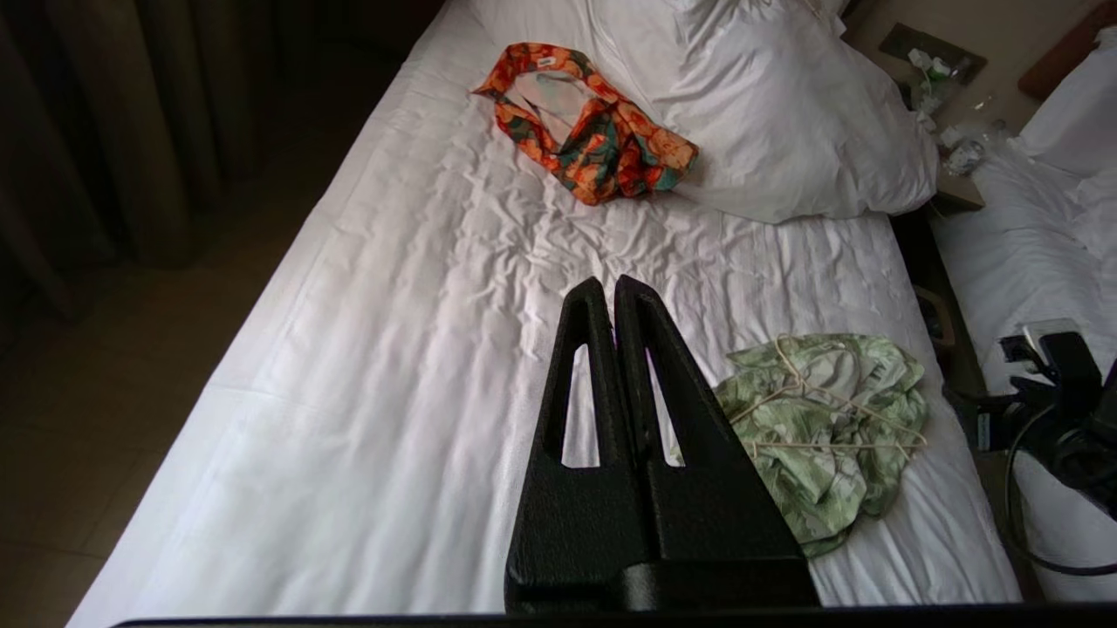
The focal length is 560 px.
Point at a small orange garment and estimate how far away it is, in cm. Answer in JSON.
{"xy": [614, 155], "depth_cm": 102.1}
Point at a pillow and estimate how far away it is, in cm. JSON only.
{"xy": [1068, 136], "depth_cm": 176.6}
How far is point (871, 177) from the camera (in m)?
1.174
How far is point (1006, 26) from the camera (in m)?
1.733
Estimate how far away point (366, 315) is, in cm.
76.1
